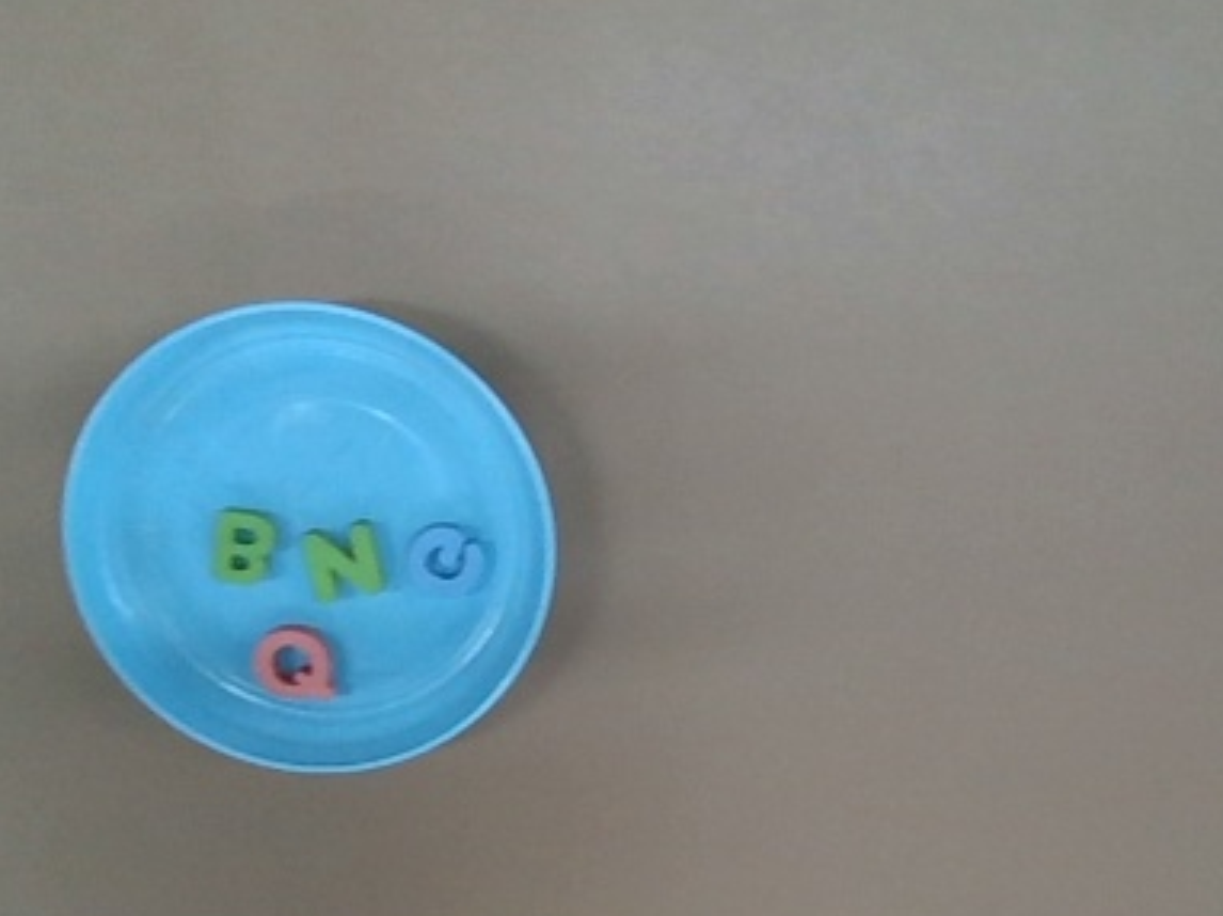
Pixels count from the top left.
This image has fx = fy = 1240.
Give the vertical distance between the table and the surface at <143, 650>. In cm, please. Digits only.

1.9

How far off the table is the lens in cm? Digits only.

52.1

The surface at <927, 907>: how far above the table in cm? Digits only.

0.0

